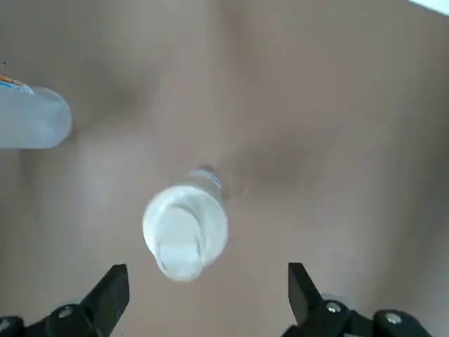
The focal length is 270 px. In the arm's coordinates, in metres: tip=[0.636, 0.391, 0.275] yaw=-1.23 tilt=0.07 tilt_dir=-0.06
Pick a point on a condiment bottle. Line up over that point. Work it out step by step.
Condiment bottle: at (186, 227)
Going straight down, the gripper lands at: (213, 227)
Gap right in the image ≈ -0.021 m
Gap up in the image ≈ 0.005 m
Image right, in the arm's axes = (cos(yaw), sin(yaw)) = (cos(-1.23), sin(-1.23)) = (0.334, -0.942)
Image up, in the arm's axes = (-sin(yaw), cos(yaw)) = (0.942, 0.334)
Move = gap right × image right + gap up × image up = -0.021 × (0.334, -0.942) + 0.005 × (0.942, 0.334) = (-0.002, 0.021) m
Goal = tip + move = (0.636, 0.391) + (-0.002, 0.021) = (0.634, 0.412) m
Distance to move = √((-0.002)² + 0.021²) = 0.021 m
Already lined up (within 0.02 m)? 0.021 ≥ 0.02, so no
